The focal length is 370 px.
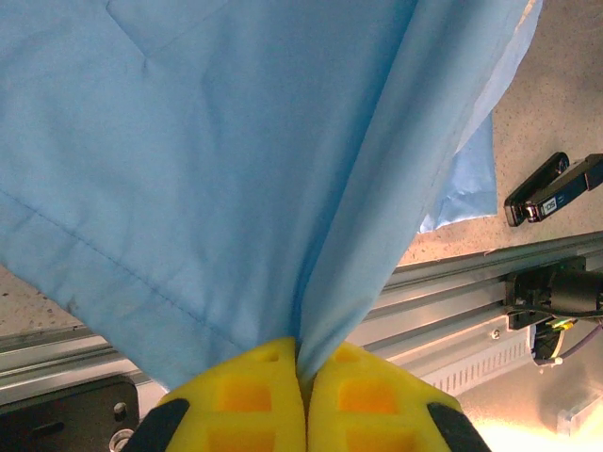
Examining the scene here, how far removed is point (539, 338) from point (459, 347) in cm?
18.2

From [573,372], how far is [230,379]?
26.51 inches

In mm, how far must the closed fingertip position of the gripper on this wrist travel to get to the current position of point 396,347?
277

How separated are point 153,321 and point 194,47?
0.165 m

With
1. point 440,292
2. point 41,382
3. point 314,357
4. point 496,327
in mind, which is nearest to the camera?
point 314,357

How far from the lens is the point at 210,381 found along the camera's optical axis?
7.0 cm

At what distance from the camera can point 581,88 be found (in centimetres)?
52.4

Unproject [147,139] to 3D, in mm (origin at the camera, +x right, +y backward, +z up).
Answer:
(-91, -214, 50)

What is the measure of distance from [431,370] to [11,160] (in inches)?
15.08

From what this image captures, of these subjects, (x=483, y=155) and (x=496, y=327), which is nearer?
(x=483, y=155)

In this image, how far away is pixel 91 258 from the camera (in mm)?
202

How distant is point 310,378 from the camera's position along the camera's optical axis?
0.072 meters

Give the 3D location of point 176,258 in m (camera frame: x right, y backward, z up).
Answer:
(-0.075, -0.221, -0.020)

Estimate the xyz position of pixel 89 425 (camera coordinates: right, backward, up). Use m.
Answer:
(-0.121, -0.206, -0.114)

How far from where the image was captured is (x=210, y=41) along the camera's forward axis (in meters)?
0.219

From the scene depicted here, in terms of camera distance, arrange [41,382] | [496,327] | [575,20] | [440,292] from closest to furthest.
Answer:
1. [41,382]
2. [440,292]
3. [496,327]
4. [575,20]

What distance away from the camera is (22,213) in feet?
0.612

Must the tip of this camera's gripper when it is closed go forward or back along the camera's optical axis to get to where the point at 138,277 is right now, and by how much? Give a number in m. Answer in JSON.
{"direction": "forward", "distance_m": 0.119}

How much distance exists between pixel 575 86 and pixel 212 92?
54.1 centimetres

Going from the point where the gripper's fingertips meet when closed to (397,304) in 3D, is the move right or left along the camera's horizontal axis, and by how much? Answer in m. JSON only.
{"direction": "right", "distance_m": 0.088}

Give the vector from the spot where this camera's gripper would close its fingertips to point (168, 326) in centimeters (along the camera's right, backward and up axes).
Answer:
(-8.1, -12.4, -2.6)

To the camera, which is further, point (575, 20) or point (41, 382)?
point (575, 20)

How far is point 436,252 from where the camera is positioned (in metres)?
0.368

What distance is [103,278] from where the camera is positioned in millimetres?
204

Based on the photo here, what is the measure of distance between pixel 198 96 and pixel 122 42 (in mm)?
51

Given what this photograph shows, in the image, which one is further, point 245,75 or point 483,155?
point 483,155

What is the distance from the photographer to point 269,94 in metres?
0.214
